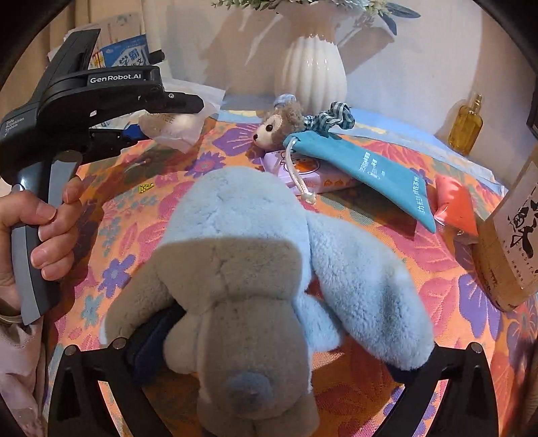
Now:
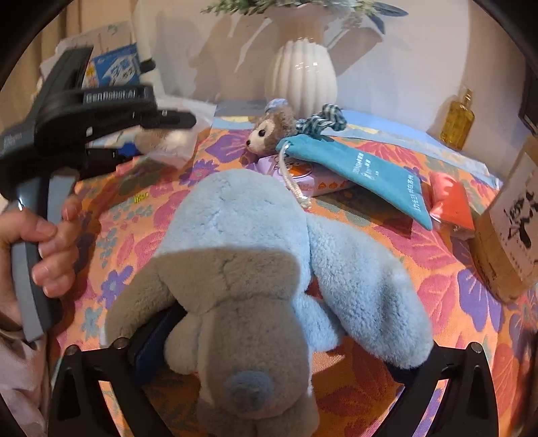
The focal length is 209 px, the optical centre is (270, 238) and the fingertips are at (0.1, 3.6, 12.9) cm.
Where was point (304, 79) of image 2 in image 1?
[314, 75]
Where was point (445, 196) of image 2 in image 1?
[449, 200]
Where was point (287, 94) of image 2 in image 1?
[297, 90]
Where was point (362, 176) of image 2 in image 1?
[368, 175]
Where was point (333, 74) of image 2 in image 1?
[343, 72]
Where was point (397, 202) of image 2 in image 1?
[402, 203]
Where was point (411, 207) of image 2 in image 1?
[416, 208]
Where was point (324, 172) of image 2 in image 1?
[330, 169]
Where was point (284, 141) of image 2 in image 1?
[291, 136]
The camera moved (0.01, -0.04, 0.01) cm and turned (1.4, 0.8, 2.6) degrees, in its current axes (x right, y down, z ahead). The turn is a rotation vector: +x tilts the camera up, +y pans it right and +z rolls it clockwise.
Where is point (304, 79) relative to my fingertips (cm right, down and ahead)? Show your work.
Match in image 1: (314, 75)
Lens distortion: too large to triangulate
Depth by eye: about 17.8 cm
Right of the camera: about 3.8 cm
Down from the camera: about -17.7 cm
Offset = (right, down, depth) - fingertips = (3.8, -17.7, 17.8) - (0.1, 3.6, 12.9) = (3.7, -21.3, 4.9) cm
Is that point where the fingertips would close? no
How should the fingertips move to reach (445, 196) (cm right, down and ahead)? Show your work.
Match in image 1: (449, 200)
Lens distortion: too large to triangulate
Depth by eye: about 12.8 cm
Right of the camera: about 14.9 cm
Down from the camera: about -3.6 cm
Offset = (right, down, depth) - fingertips = (14.9, -3.6, 12.8) - (0.1, 3.6, 12.9) = (14.8, -7.2, -0.1) cm
Is that point where the fingertips would close? no
